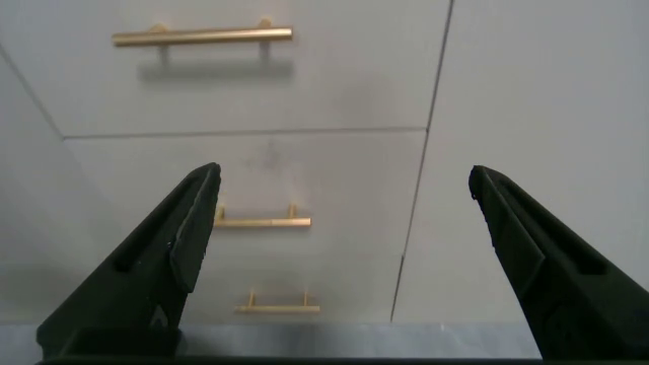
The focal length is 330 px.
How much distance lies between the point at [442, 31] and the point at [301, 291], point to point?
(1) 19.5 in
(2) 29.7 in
1
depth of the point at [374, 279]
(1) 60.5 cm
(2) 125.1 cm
1
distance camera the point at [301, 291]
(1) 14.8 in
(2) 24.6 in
2
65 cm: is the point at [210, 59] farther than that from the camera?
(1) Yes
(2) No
2
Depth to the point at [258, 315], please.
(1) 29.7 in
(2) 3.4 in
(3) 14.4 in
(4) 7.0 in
1
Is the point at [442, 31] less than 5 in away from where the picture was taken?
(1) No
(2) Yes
1
